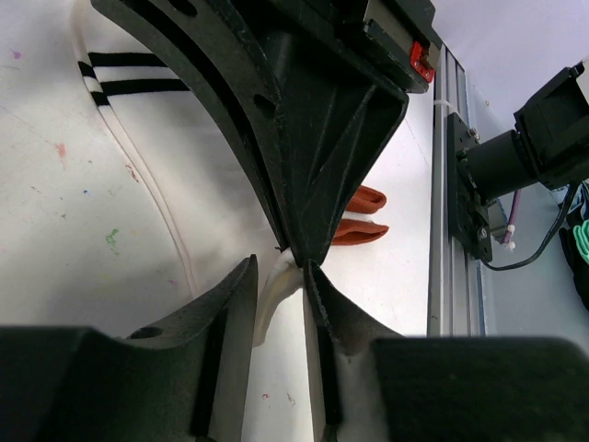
1. Which sits in front relative to the camera, point [532, 60] or point [383, 318]? Tell me briefly.
Looking at point [532, 60] and point [383, 318], the camera sits closer to point [383, 318].
2. Which one is farther, camera-wise: point [63, 248] or point [232, 41]? Tell me briefly.
Depth comparison of point [63, 248] and point [232, 41]: the farther is point [63, 248].
3. Report the depth value at point [516, 250]. Tell me briefly.
Measured from the camera, point [516, 250] is 0.465 m away.
4. Between point [516, 250] and point [418, 88], what's the distance? Tell me briefly.
Measured in 3D, the distance from point [516, 250] to point [418, 88] is 0.420 m.
5. Looking at this photo, what's the depth of point [92, 277]? Tell me briefly.
The camera is separated from point [92, 277] by 0.132 m.
6. Find the distance between point [63, 248] and point [383, 318]. Tell me briefly.
Point [63, 248] and point [383, 318] sit about 0.187 m from each other.
7. what is distance between point [532, 60] and point [232, 41]
Tell me briefly.
The direct distance between point [532, 60] and point [232, 41] works out to 0.655 m.
